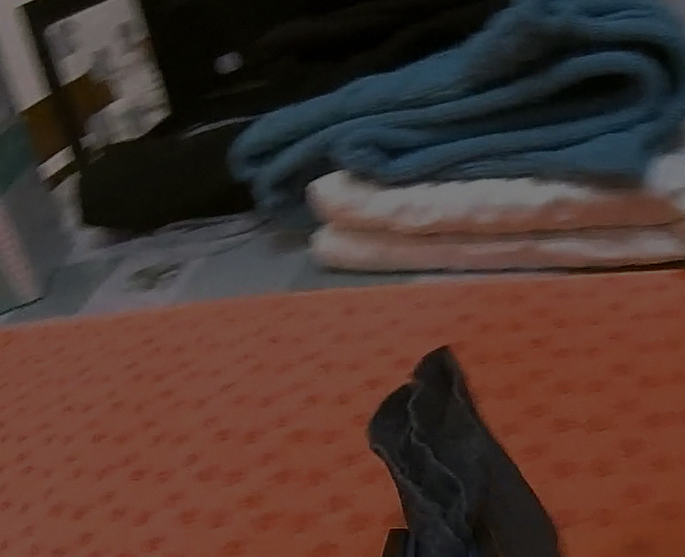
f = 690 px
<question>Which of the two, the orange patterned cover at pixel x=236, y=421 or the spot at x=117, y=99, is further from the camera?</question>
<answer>That would be the spot at x=117, y=99.</answer>
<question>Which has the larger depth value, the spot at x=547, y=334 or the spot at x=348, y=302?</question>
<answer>I'd go with the spot at x=348, y=302.</answer>
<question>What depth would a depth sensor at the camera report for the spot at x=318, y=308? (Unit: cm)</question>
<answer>Depth: 47cm.</answer>
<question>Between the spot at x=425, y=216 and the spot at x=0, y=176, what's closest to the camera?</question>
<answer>The spot at x=425, y=216 is in front.</answer>
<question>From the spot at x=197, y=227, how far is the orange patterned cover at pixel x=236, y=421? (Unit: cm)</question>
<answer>It comes to 31cm.</answer>
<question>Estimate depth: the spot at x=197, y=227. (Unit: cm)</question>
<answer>About 66cm from the camera.</answer>
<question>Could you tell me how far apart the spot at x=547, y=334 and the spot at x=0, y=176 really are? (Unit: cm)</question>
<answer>Close to 49cm.</answer>
